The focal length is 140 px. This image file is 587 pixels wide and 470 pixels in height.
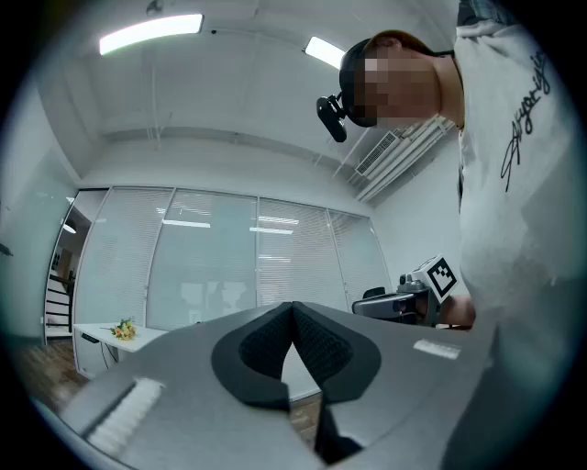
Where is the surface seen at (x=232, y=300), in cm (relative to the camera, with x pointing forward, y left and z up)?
(115.2, 57.1, -61.6)

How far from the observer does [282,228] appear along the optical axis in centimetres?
170.4

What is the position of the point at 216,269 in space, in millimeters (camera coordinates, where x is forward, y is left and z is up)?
(1220, 747, -340)

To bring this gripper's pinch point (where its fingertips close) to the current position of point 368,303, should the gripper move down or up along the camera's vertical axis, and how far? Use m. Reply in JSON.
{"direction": "down", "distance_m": 0.061}

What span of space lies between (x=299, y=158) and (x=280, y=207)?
135.7 cm

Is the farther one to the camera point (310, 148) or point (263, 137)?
point (310, 148)

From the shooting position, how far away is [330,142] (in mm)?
2126

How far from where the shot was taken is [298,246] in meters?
1.67

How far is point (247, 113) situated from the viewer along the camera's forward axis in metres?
1.55

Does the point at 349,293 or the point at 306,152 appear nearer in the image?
the point at 349,293

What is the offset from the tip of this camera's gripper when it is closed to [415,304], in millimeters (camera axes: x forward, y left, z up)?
(61, -192, -63)

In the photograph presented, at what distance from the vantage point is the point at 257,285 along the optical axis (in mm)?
1301

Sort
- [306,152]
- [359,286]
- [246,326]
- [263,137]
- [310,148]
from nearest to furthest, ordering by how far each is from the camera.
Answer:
[246,326] < [359,286] < [263,137] < [310,148] < [306,152]

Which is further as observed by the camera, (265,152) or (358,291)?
(265,152)

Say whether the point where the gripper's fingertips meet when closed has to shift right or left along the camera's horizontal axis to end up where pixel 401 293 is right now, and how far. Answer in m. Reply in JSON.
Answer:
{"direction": "right", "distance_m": 0.198}

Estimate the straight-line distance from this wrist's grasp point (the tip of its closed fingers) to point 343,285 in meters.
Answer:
1.77

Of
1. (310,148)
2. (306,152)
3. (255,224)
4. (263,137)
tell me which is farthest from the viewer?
(306,152)

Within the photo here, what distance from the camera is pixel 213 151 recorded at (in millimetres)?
1834

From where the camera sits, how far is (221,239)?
1362 millimetres

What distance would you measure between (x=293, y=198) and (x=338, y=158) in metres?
1.28

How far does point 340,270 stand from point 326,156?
212.7cm

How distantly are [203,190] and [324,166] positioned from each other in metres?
2.30

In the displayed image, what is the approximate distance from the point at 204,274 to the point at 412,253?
2.90 m

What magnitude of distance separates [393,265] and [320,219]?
5.221 ft

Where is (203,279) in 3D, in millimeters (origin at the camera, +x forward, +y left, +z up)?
(1131, 853, -425)

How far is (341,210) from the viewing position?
226.0 centimetres

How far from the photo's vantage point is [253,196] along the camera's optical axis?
173.4cm
